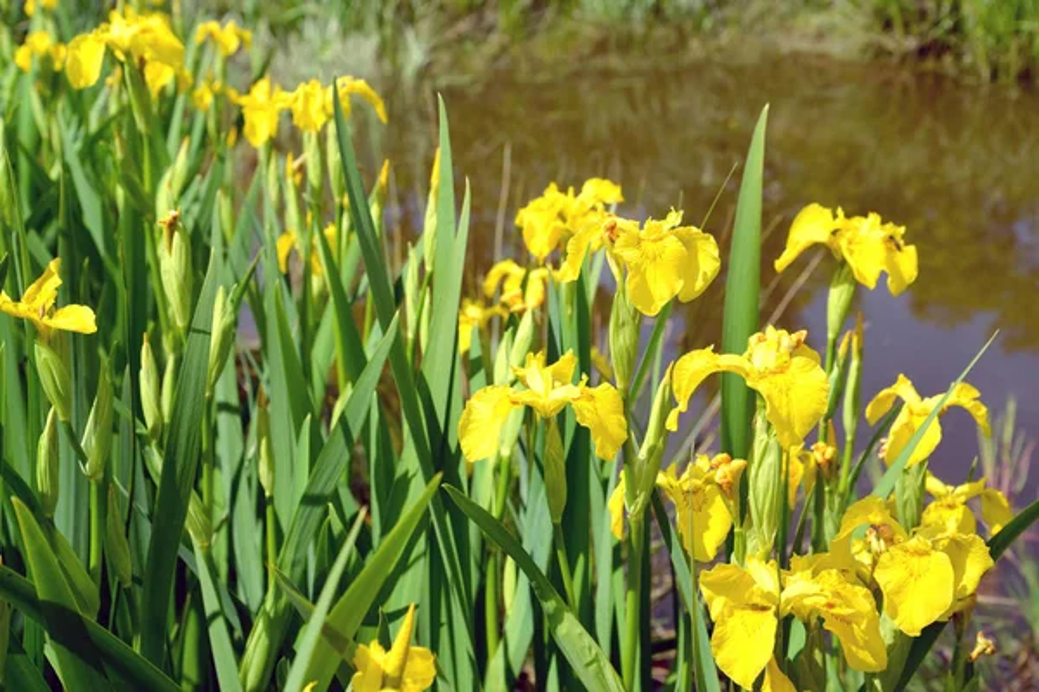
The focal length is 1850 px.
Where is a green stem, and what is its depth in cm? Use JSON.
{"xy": [96, 530], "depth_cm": 118.6}
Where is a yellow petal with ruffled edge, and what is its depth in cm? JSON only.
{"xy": [793, 397], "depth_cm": 104.8}
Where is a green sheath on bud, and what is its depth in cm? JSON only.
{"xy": [764, 488], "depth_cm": 107.2}
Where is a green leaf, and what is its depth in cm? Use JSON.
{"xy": [175, 478], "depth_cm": 114.1}
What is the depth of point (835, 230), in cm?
129.5
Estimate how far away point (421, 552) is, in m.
1.304
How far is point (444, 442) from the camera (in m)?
1.292
